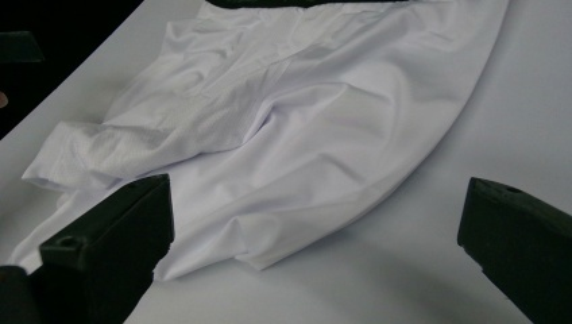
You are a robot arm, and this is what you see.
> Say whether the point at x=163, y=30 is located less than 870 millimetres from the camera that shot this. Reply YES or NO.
YES
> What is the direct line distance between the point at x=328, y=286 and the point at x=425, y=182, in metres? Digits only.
0.073
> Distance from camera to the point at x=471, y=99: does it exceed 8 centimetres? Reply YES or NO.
YES
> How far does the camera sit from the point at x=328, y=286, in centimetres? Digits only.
14.5
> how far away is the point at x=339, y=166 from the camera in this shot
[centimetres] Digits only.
17.8
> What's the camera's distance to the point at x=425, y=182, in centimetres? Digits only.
15.2
